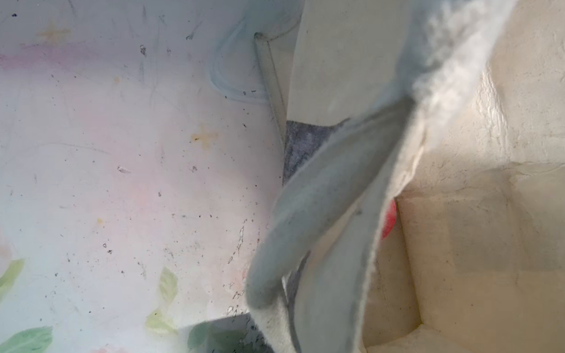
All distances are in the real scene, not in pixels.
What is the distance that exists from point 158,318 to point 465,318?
0.296 metres

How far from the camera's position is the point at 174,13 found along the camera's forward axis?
1.020 ft

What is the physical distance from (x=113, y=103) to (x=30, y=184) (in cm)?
8.9

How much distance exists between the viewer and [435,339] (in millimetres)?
287

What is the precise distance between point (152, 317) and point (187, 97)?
19.4 cm

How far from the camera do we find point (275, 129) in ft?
1.060

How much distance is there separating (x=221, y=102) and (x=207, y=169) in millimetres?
62

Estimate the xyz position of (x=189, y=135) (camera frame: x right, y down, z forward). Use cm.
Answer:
(-8.4, -3.4, 30.9)

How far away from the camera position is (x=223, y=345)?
305mm

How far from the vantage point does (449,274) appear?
0.286 m

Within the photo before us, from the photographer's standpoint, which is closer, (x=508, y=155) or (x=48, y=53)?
(x=508, y=155)

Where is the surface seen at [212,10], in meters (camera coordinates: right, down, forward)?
(-0.063, -0.145, 0.317)

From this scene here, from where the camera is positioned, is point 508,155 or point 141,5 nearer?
point 508,155

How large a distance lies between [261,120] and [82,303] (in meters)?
0.220

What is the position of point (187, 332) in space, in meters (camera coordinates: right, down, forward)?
(-0.088, 0.141, 0.301)

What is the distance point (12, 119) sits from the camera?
28.7 centimetres

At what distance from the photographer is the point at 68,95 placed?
29.4 centimetres

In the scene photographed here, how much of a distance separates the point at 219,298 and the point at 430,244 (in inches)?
8.68

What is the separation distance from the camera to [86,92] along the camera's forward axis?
29.7 cm

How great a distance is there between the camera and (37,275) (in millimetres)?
285

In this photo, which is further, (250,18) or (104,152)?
(250,18)
